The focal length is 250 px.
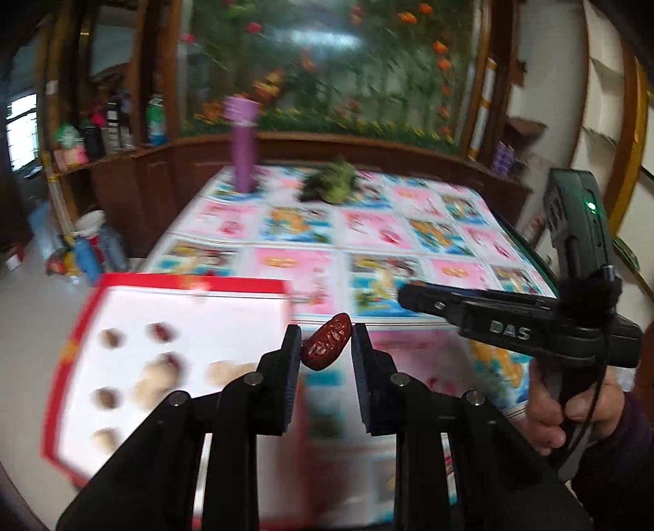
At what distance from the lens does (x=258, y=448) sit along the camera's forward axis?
161mm

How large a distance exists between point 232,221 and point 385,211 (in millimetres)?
311

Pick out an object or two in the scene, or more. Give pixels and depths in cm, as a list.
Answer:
- red date (327, 342): 10.8 cm
- patterned tablecloth (368, 228): 45.1 cm
- red-rimmed white tray (184, 310): 25.7 cm

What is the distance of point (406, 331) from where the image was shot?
0.281m

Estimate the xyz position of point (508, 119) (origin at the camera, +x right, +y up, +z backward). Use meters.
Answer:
(1.208, 0.988, -1.091)

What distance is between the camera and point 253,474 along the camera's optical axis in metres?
0.045

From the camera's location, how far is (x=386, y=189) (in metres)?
0.595

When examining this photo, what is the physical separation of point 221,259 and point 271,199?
0.702 feet

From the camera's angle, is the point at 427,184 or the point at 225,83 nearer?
the point at 427,184

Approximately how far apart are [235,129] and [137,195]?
43.60 inches

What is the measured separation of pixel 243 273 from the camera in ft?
1.083

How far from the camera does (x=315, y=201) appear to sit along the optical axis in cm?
51.6

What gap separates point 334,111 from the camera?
116.4 cm

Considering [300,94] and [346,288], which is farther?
[300,94]

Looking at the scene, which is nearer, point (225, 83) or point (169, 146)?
point (225, 83)

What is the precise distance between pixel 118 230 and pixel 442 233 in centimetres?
174.9

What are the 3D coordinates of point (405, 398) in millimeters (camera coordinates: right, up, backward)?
(25, -40, -67)

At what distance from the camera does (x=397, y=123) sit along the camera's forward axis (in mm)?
1224
